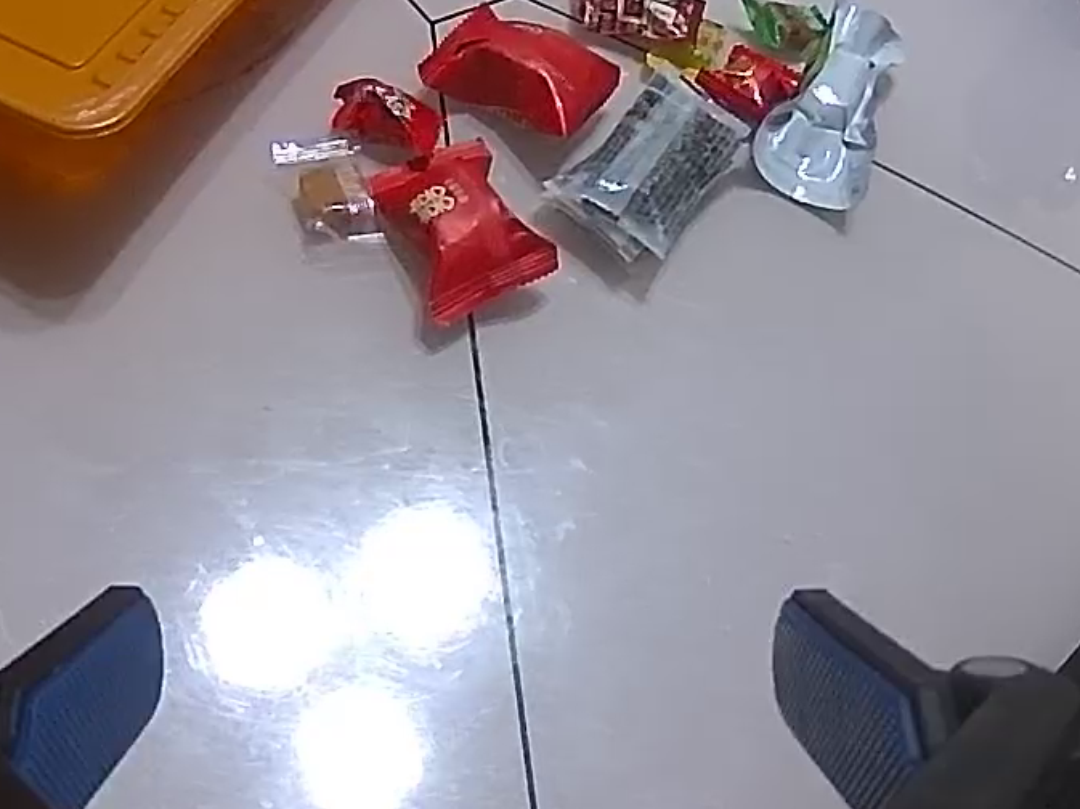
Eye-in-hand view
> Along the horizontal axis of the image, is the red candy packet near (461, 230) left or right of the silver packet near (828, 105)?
Left
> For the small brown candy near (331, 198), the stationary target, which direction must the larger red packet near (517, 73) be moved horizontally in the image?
Left
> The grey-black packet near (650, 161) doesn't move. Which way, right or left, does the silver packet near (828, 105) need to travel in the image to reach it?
Left
